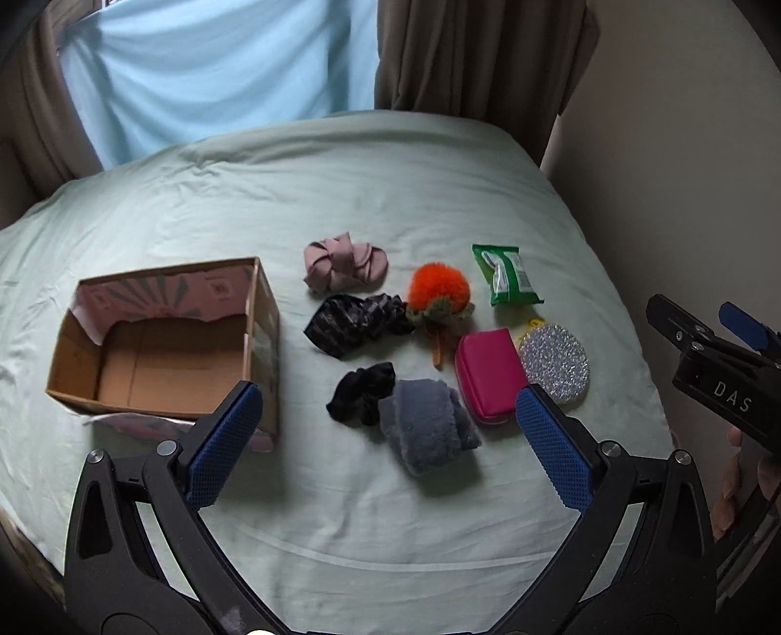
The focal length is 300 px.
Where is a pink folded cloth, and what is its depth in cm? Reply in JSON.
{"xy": [344, 262], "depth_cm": 36.7}
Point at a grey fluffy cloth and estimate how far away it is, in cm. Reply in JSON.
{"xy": [425, 425], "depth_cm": 23.2}
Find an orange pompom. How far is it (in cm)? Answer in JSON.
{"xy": [437, 286], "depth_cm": 32.4}
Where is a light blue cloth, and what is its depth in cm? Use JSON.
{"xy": [220, 74], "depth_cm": 62.5}
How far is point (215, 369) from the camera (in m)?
0.30
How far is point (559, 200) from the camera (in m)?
0.54
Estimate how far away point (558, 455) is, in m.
0.08
